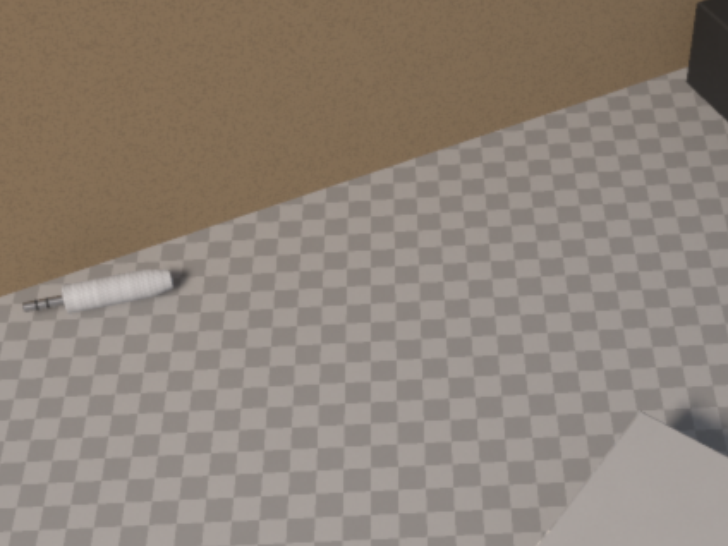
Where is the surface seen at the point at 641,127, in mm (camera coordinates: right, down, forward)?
(101, -53, 469)

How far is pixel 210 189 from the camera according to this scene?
44.1cm

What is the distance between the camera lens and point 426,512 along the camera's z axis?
36.8 cm

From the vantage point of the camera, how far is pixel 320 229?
448mm

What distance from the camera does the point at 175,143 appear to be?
0.422 metres

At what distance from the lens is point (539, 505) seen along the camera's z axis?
366 mm

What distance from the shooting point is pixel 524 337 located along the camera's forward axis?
408mm

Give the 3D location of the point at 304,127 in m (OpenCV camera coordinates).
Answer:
(-0.020, -0.049, 0.438)

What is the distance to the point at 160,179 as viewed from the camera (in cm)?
43.0

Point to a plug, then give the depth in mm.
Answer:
(107, 291), 425 mm

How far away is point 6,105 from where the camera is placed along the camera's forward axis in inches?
15.29
